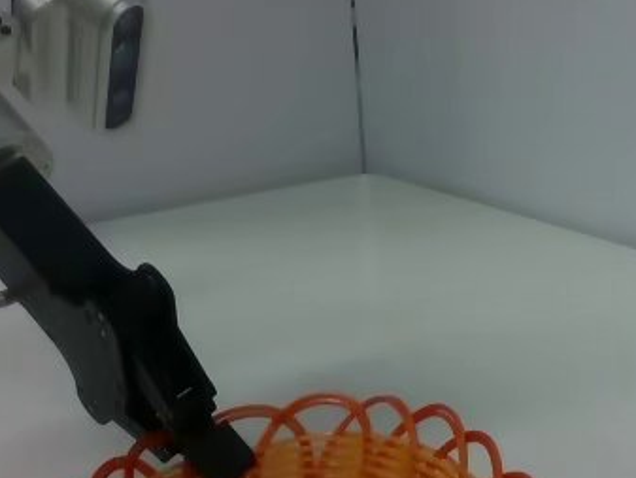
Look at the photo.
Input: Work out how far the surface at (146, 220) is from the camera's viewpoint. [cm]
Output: 91.9 cm
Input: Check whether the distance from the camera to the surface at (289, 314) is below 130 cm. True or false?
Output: true
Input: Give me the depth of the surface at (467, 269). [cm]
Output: 71.8 cm
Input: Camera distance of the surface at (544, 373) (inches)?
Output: 21.3 in
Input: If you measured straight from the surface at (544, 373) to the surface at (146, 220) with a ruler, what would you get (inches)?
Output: 18.0 in
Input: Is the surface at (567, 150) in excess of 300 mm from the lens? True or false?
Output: true
